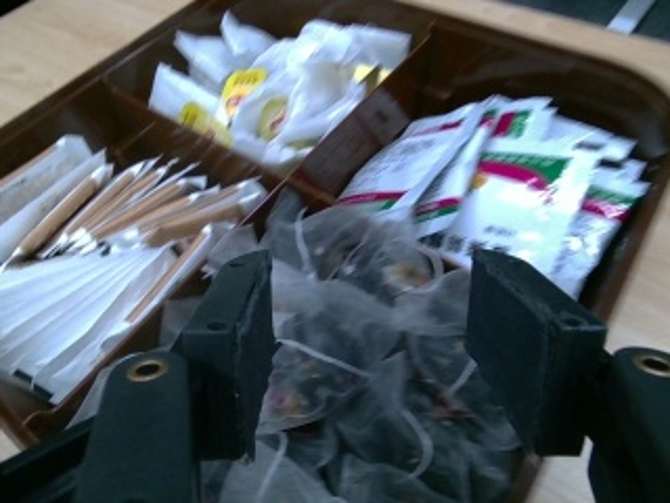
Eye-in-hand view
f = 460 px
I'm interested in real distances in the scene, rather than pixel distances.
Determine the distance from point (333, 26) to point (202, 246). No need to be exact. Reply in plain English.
Taking depth into account, point (333, 26) and point (202, 246) are 16 cm apart.
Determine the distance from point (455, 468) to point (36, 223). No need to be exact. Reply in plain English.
Taking depth into account, point (455, 468) and point (36, 223) are 20 cm apart.
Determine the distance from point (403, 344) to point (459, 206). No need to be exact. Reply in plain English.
Taking depth into account, point (403, 344) and point (459, 206) are 6 cm apart.
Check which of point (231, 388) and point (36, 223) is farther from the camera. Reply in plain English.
Of point (231, 388) and point (36, 223), the one farther from the camera is point (36, 223).
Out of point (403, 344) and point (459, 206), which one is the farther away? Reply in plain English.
Of point (403, 344) and point (459, 206), the one sitting further away is point (459, 206).
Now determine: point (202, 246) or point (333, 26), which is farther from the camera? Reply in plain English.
For point (202, 246) versus point (333, 26), the deeper object is point (333, 26).
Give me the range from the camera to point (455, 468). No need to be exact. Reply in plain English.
The camera's distance to point (455, 468) comes out to 13 cm.
